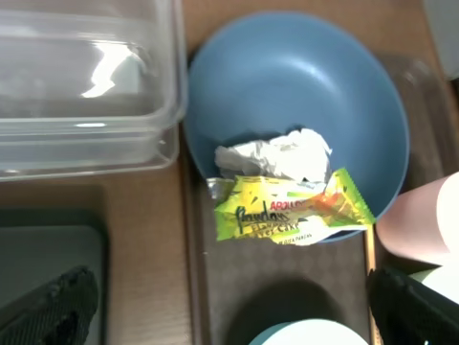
Tearing strips off a print of this image starting at its top, which of the yellow-green snack wrapper or the white tissue is torn away first? the white tissue
If the robot's rightward approach in the camera view was meant to end in line with the yellow-green snack wrapper, which error did it make, overshot or stopped short? stopped short
